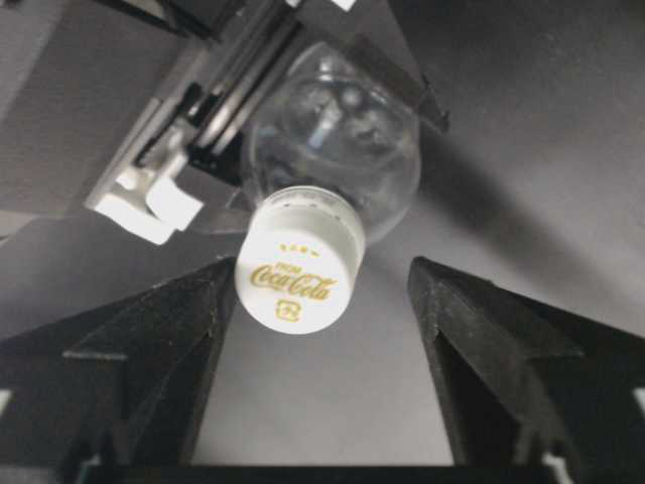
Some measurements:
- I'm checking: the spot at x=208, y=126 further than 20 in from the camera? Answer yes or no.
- no
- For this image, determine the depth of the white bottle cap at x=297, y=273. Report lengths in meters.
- The depth is 0.168 m.
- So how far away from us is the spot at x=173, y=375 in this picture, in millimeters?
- That's 126 mm.
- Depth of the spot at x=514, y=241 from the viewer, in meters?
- Maybe 0.368 m.
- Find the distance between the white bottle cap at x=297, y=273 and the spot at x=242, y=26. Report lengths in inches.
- My estimate is 4.7 in.
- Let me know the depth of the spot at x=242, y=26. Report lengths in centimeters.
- 24.4 cm or so.
